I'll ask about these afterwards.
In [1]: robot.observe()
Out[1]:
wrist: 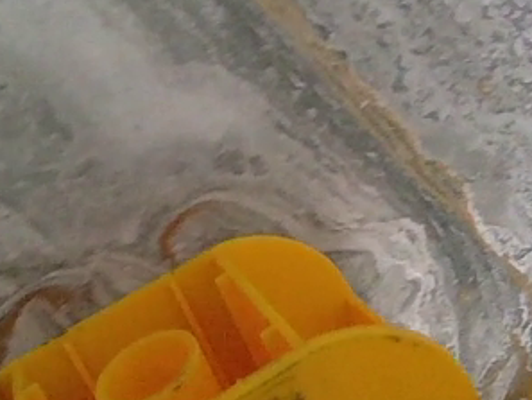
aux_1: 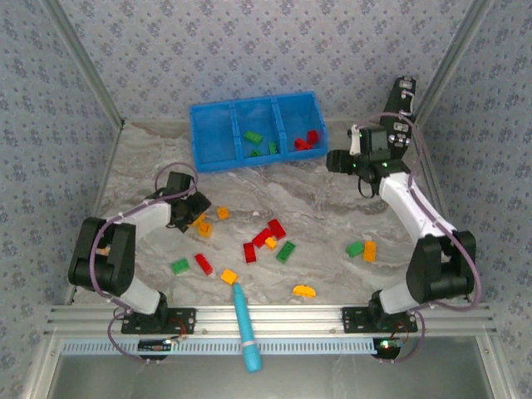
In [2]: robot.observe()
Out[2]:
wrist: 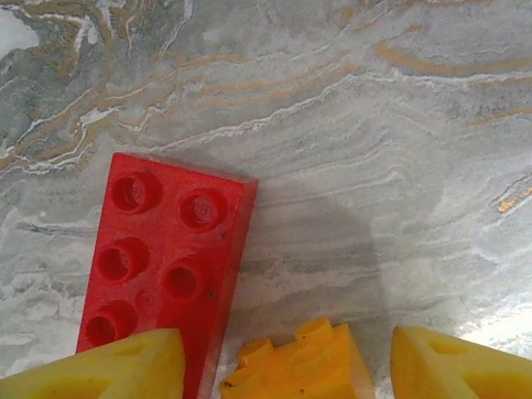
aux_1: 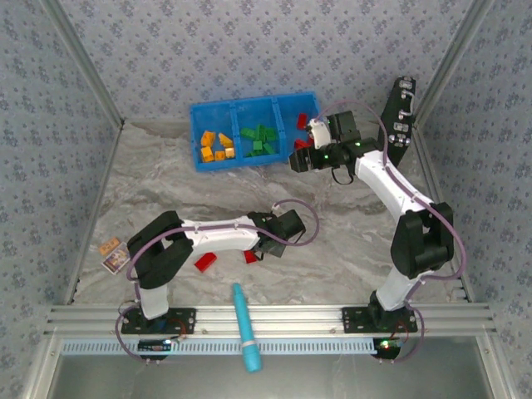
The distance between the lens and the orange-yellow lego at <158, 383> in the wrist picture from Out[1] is 0.084 m.
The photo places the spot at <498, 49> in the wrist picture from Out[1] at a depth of 0.111 m.
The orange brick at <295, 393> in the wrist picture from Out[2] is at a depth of 0.085 m.
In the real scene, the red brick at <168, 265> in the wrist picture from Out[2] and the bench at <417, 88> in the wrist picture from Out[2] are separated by 0.073 m, point to point.
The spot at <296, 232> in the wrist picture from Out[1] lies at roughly 0.106 m from the camera.
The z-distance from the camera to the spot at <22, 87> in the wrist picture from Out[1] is 0.085 m.
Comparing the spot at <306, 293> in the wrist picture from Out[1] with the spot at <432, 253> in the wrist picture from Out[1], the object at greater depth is the spot at <432, 253> in the wrist picture from Out[1].
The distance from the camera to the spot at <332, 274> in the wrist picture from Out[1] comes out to 0.095 m.
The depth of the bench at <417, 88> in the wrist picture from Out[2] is 0.105 m.
